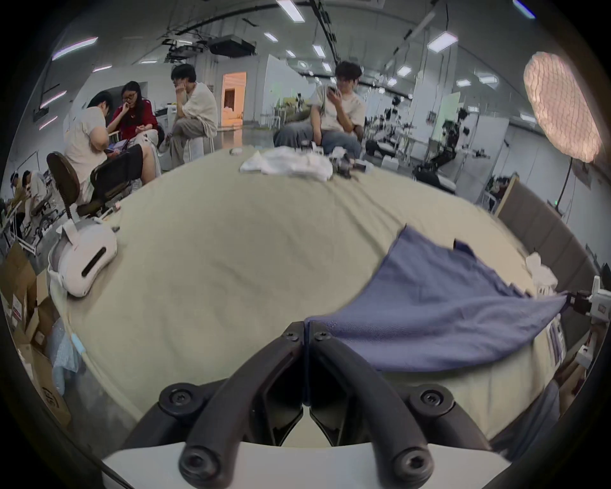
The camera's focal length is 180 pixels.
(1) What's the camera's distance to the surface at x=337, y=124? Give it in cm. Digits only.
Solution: 121.0
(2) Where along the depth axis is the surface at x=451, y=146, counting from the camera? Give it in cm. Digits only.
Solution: 182.7
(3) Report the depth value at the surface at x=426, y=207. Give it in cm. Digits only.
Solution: 59.0
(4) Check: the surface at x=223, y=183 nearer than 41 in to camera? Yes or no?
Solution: Yes.
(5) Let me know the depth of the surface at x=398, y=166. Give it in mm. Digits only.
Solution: 2990
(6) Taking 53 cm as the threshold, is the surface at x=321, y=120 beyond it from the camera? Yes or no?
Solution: Yes.
